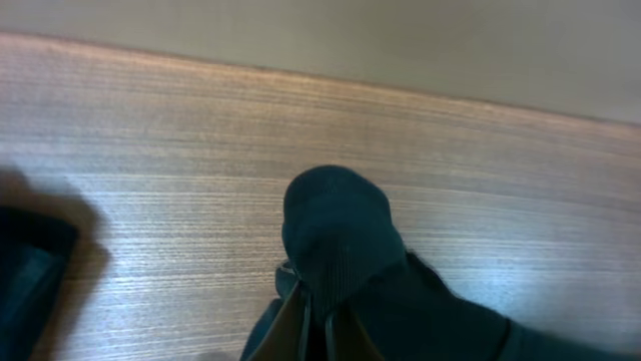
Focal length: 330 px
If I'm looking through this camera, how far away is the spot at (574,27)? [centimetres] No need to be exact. Estimated at 23 cm.
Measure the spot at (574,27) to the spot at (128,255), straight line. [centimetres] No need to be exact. Roughly 35 cm in a straight line.
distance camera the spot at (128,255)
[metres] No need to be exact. Maybe 0.22 m.
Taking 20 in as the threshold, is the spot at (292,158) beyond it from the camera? No.
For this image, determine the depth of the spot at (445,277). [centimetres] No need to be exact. The depth is 27 cm.
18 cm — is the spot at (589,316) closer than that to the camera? No.
